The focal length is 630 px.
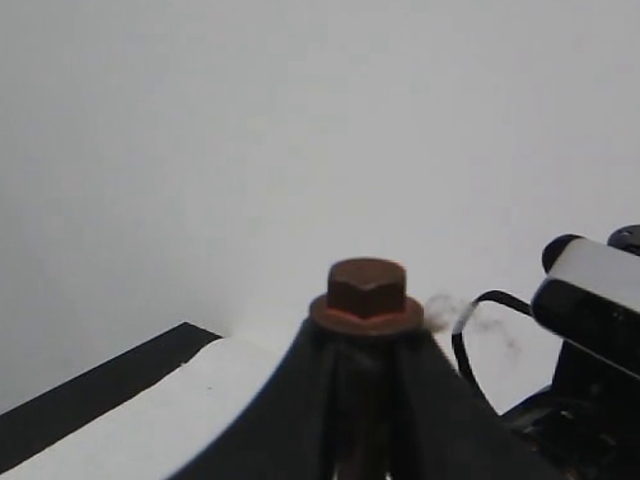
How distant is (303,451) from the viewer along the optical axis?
7.6 cm

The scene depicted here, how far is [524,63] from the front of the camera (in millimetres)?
553

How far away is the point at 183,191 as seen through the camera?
2.605ft

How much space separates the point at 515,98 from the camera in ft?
1.86

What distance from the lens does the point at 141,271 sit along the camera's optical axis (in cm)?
87.1

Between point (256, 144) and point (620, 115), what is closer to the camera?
point (620, 115)

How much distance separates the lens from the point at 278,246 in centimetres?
75.7

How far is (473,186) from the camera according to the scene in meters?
0.62

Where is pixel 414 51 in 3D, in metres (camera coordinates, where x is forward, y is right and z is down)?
(0.600, 0.092, -0.184)

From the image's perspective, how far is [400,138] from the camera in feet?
2.09

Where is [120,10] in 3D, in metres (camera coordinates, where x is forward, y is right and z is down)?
(0.744, -0.237, -0.273)

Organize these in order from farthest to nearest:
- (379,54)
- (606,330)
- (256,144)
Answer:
(256,144) > (379,54) > (606,330)

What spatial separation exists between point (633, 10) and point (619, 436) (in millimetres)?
431

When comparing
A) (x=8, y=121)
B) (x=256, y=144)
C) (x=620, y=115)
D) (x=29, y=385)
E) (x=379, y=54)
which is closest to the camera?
(x=620, y=115)

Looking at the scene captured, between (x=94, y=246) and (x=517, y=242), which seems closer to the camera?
(x=517, y=242)

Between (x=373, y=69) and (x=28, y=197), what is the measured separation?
0.57 metres

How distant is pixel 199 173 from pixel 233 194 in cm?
5.3

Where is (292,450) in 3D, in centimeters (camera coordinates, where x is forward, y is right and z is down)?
(7.6, -0.3, 2.4)

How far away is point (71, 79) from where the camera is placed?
81.3cm

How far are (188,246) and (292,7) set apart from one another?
0.34 metres

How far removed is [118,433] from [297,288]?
0.24 metres

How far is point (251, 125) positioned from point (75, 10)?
27.3 centimetres

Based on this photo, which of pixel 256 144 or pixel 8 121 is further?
pixel 8 121
